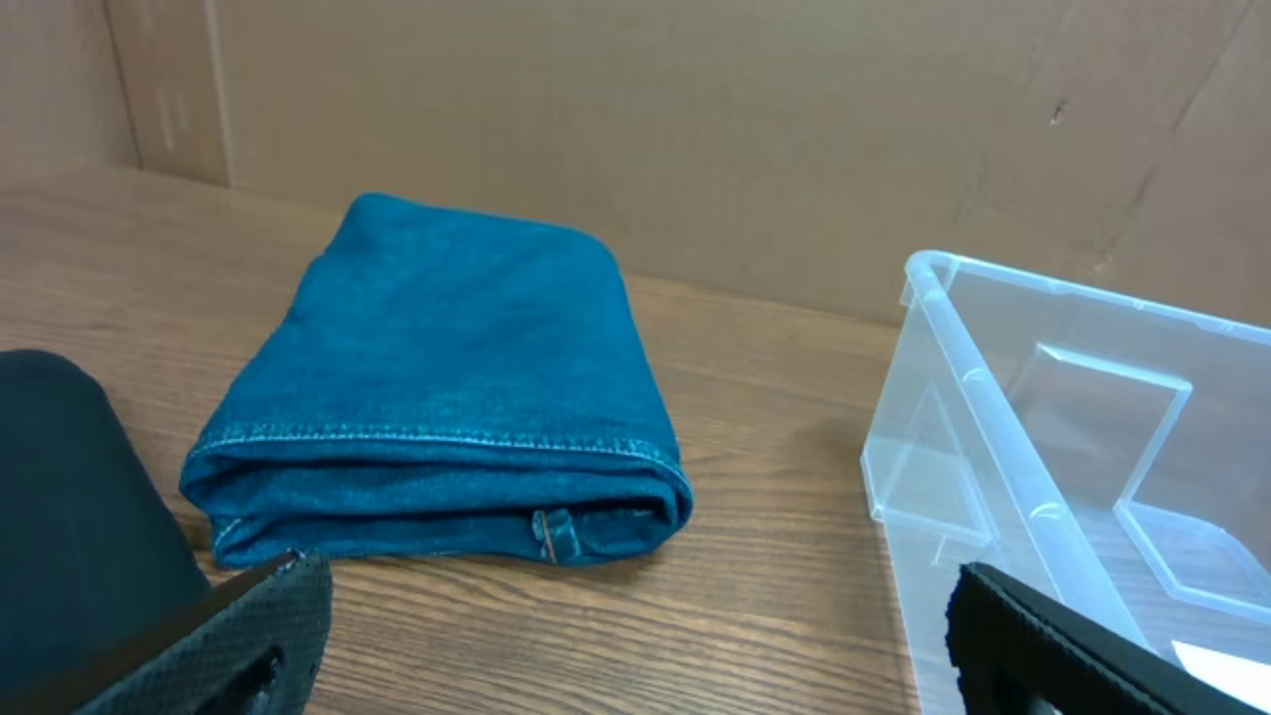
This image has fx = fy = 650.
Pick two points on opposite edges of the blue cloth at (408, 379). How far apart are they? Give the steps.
Real size ≈ 20.3 cm
Opposite edges: (236, 380), (651, 378)
Size in the image = √((651 − 236)² + (380 − 378)²) = 415 px
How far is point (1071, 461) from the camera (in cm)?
40.4
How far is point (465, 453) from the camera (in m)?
0.270
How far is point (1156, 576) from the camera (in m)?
0.372
